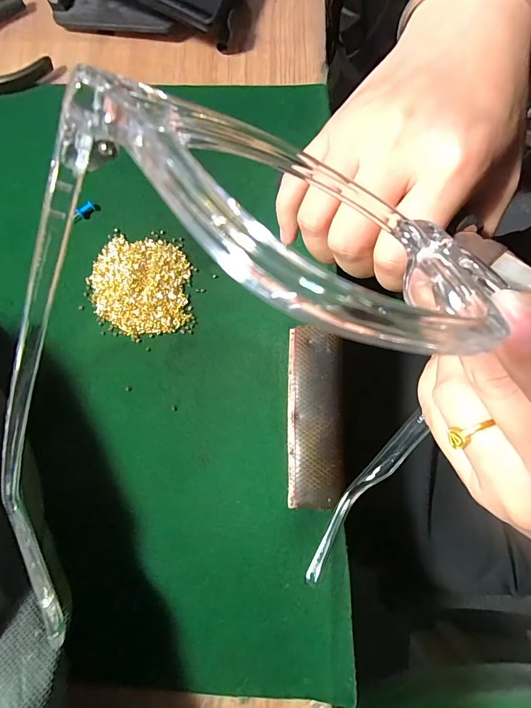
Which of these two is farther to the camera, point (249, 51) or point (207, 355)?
point (249, 51)

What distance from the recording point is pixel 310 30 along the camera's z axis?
0.315 m

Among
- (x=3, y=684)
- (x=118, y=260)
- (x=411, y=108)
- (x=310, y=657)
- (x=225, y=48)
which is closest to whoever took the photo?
(x=411, y=108)

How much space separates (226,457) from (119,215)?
196 mm

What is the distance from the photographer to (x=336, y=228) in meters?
0.152

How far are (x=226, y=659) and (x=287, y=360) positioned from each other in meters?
0.186

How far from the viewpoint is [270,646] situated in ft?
0.750

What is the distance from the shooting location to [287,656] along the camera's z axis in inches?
8.95

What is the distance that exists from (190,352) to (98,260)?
0.098 metres

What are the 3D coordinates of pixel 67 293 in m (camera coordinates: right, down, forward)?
(-0.146, -0.044, 0.282)

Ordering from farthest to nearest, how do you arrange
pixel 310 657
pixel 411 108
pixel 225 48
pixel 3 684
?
1. pixel 225 48
2. pixel 310 657
3. pixel 3 684
4. pixel 411 108

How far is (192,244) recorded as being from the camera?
28.3 cm

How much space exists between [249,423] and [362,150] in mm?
172

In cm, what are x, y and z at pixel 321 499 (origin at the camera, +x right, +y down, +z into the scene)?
(3.5, 9.2, 24.3)

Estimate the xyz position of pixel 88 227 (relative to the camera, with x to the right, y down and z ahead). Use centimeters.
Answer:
(-13.3, -9.6, 28.8)

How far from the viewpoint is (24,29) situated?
32.4cm

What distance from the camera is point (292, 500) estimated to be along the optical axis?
0.244 m

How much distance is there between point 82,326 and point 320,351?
169 mm

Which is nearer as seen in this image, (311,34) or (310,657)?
(310,657)

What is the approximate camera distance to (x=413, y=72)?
13.9 centimetres

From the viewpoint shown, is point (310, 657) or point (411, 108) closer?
point (411, 108)

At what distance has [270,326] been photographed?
10.68 inches

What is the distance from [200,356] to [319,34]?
282mm
